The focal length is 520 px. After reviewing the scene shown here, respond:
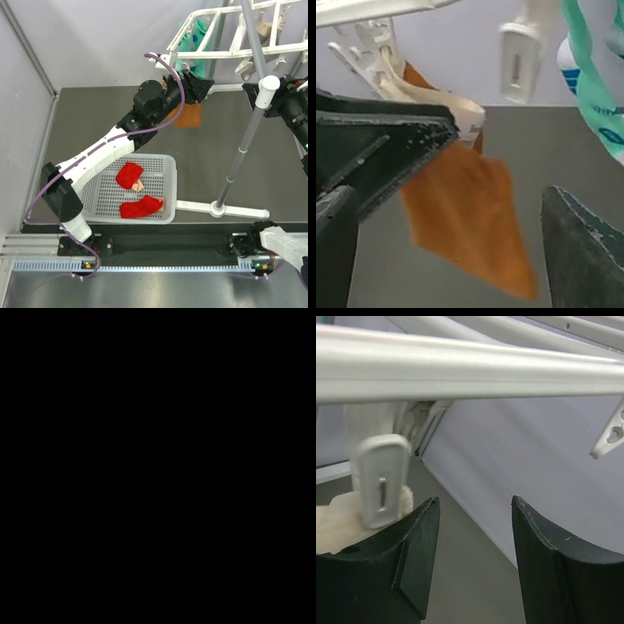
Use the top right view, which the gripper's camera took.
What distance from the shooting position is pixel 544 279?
2.246 feet

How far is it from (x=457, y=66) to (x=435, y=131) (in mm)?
631

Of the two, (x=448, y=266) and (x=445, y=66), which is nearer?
(x=448, y=266)

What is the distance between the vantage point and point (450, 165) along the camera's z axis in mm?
313

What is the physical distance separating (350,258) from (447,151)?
171mm

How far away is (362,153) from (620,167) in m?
0.557

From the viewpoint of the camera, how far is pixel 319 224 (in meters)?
0.109

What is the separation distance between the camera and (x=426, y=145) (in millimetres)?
271

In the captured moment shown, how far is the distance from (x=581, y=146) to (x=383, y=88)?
0.541 metres

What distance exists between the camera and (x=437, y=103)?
30.3 cm

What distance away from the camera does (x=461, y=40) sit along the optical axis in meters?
0.827

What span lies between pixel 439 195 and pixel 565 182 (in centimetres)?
47.8

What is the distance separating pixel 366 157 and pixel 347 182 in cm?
1.7

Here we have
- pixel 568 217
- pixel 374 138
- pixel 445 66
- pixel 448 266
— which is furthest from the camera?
pixel 445 66

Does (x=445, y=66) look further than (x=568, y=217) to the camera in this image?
Yes

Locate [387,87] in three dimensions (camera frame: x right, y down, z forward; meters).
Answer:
(-0.050, -0.040, 0.310)

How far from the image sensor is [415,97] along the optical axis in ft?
1.007

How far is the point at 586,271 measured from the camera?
3.98 inches

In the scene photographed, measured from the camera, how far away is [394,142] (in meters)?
0.267

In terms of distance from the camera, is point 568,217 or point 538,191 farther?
point 538,191

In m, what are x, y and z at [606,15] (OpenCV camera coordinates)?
(0.185, -0.189, 0.695)

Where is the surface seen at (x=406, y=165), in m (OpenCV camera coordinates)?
(-0.033, 0.006, 0.271)

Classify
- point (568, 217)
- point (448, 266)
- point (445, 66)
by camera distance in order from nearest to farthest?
point (568, 217) → point (448, 266) → point (445, 66)
